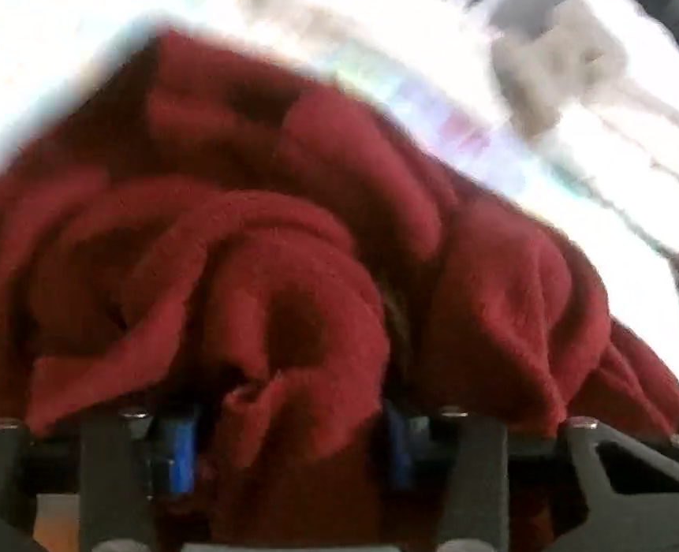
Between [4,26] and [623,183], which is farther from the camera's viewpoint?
[623,183]

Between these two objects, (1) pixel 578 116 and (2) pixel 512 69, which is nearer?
(1) pixel 578 116

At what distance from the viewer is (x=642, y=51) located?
52.8 cm

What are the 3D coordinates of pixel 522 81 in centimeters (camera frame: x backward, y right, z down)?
(-66.0, 22.4, -23.1)

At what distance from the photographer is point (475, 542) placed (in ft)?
0.21

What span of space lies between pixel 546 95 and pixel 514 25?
100.3 centimetres

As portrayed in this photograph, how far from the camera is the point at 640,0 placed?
1119mm

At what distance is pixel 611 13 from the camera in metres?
0.59

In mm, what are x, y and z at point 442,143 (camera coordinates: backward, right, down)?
(-480, 87, -110)

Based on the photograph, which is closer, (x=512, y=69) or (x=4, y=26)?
(x=4, y=26)

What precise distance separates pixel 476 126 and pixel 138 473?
52.5 centimetres

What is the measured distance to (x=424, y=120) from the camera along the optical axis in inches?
19.42

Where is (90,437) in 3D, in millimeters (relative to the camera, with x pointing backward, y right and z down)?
(-83, -38, 25)

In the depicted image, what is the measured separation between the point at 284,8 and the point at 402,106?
15.4 centimetres

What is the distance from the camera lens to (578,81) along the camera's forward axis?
0.61 metres

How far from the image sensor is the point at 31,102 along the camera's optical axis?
10.86 inches

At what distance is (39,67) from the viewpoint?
0.30m

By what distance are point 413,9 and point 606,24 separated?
0.765 ft

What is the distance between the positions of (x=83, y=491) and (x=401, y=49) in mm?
534

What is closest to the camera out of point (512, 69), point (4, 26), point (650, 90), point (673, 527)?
point (673, 527)

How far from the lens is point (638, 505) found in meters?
0.07

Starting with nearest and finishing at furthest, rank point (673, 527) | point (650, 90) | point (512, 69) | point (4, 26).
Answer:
point (673, 527) < point (4, 26) < point (650, 90) < point (512, 69)

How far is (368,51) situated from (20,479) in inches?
20.88
